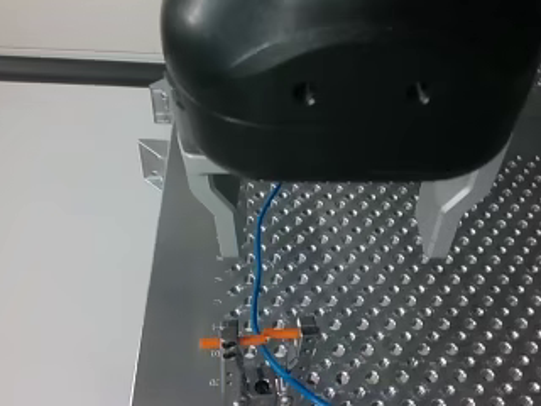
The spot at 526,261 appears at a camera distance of 41.3 centimetres.
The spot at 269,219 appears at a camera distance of 43.0 centimetres.
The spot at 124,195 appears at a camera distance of 46.2 centimetres.
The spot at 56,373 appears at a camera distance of 33.6 centimetres.
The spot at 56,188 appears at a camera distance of 46.6 centimetres.
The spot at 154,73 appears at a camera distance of 62.2 centimetres.
